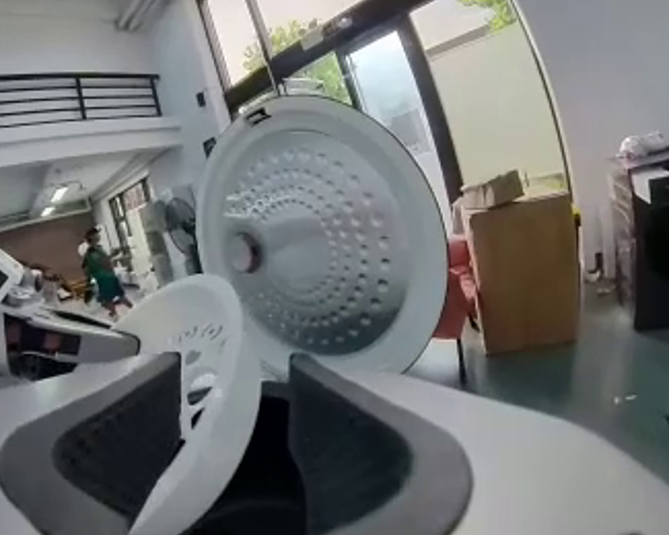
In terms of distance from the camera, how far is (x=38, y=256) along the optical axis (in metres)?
4.147

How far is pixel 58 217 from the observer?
441.5 centimetres

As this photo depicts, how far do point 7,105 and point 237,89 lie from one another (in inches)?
119.17

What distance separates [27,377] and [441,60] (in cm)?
321.4

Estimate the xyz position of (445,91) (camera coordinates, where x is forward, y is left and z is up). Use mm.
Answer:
(2545, -1067, 1490)

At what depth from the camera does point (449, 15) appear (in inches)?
88.31

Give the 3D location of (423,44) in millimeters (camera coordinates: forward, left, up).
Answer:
(2446, -925, 1941)

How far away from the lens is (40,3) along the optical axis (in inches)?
76.23

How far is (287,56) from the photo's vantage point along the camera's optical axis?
9.714ft

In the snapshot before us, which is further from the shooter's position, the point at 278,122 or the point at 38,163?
the point at 38,163

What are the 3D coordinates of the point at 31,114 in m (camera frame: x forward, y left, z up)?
(2.267, 3.598, 1.778)

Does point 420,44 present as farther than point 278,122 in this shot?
Yes

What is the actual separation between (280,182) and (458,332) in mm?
1567

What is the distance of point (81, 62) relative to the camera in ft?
8.697

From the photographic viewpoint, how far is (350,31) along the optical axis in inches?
101.42

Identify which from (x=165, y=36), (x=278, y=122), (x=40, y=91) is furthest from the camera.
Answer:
(x=165, y=36)

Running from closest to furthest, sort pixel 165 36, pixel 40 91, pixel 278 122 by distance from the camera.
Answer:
pixel 278 122
pixel 40 91
pixel 165 36

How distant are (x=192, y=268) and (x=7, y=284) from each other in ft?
13.904

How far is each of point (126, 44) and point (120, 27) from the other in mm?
309

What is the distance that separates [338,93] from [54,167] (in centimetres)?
404.8

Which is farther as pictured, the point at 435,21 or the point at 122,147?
the point at 122,147

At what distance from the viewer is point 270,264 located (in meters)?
0.304

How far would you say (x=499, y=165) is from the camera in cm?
260.5
